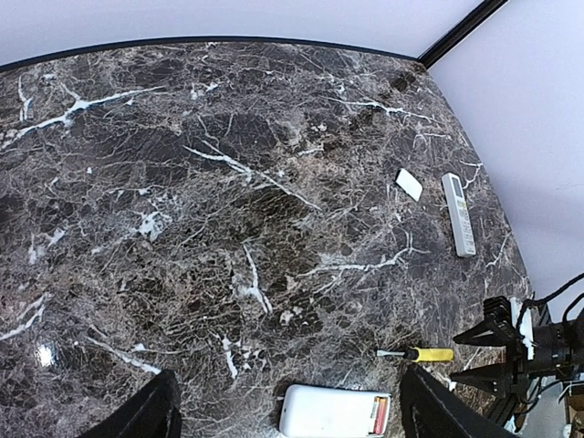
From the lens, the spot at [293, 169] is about 369 millimeters away.
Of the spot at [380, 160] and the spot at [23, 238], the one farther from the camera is the spot at [380, 160].
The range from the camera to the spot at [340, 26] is 503 millimeters.
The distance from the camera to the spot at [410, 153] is 492 millimeters.
